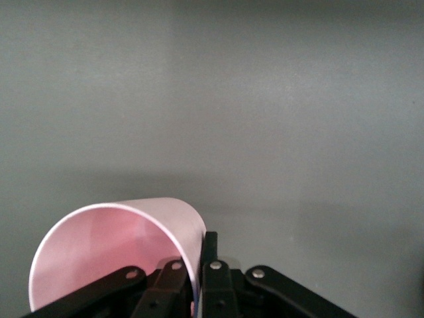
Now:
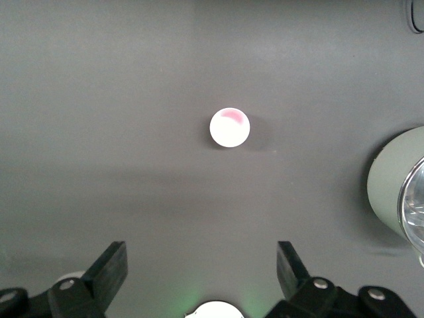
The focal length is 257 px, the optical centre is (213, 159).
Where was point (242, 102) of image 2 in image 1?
[243, 165]
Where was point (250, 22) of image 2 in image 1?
[257, 49]
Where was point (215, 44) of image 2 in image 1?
[204, 80]
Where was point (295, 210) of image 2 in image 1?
out of view
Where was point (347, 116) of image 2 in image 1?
[403, 190]
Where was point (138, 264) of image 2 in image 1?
out of view
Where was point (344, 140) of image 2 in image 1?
[398, 226]
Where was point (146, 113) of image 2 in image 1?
[100, 177]
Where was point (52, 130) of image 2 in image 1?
out of view
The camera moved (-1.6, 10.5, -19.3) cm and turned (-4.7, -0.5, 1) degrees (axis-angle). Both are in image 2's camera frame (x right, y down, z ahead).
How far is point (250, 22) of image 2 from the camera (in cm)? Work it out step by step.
In image 1: (257, 49)
Lens distortion: small
Corrected for the turn = (257, 49) rotated by (4.7, 0.5, -1) degrees = (259, 22)
Disparity in x = 259 − 250 = 9 px, too small to triangulate
Depth ≈ 53.1 cm
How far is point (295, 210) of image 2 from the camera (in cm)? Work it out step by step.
In image 1: out of view, so can't triangulate
Depth ≈ 61.3 cm
